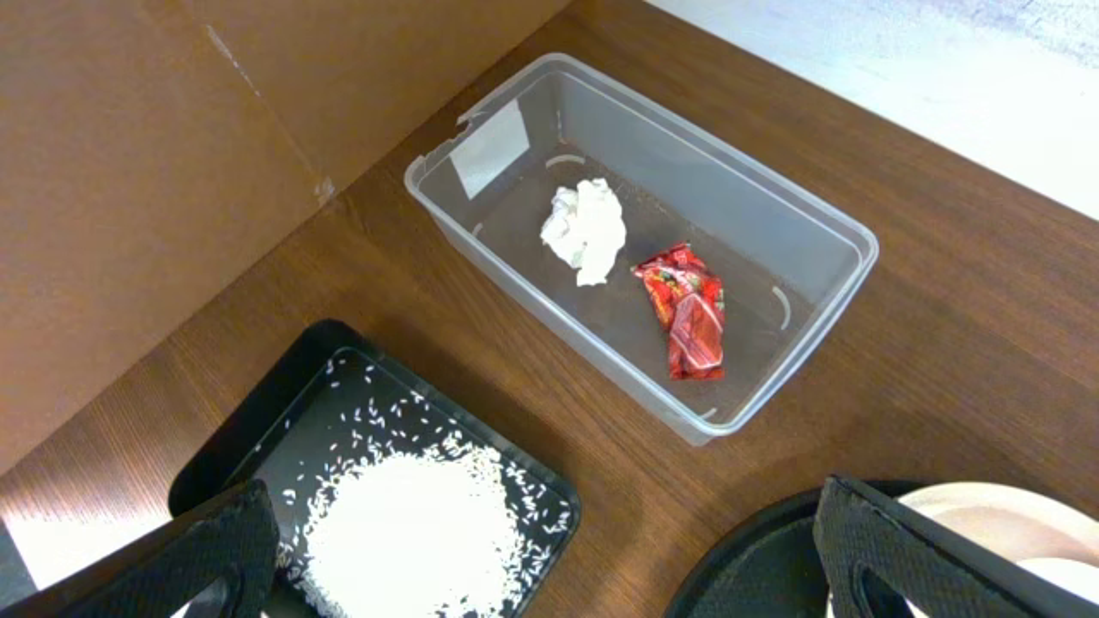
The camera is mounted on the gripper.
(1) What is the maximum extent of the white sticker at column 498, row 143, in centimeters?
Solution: 8.0 centimeters
